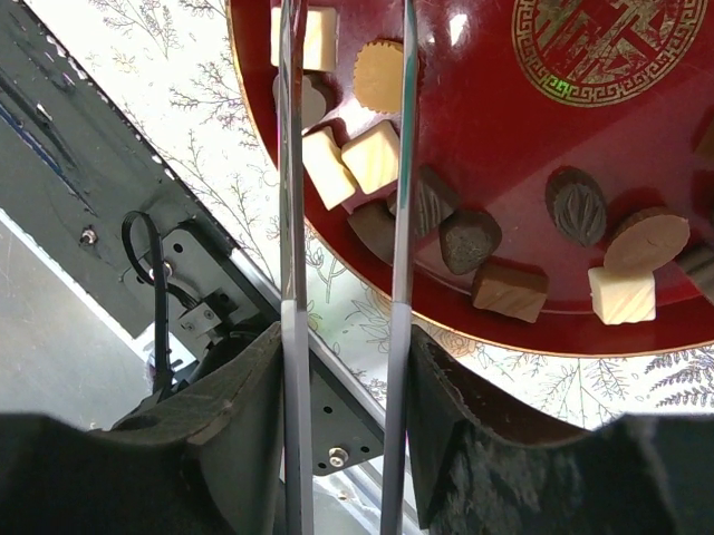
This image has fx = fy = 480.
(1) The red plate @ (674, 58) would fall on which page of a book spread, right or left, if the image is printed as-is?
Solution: Right
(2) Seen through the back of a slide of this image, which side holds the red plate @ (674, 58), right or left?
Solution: Left
